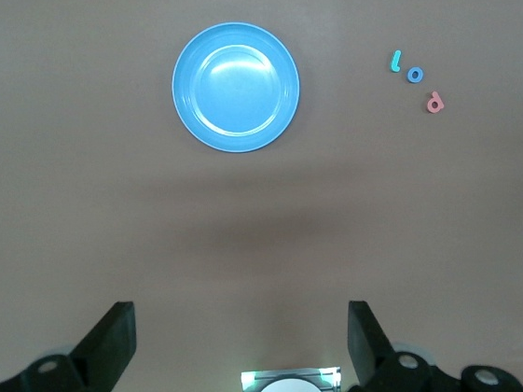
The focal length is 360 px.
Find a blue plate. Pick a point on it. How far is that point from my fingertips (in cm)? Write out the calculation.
Where the fingertips would meet: pixel (243, 308), depth ≈ 16.4 cm
Blue plate: pixel (235, 81), depth ≈ 57.8 cm
Ahead = object depth - fingertip depth = 57.8 - 16.4 = 41.4 cm
Right of the fingertips ≈ -3.8 cm
Down from the fingertips ≈ -20.7 cm
Total distance = sqrt(ahead^2 + right^2 + down^2) = sqrt(41.4^2 + (-3.8)^2 + (-20.7)^2) = 46.4 cm
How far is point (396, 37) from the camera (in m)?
0.58
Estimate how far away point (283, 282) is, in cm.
66.2
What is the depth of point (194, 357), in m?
0.69
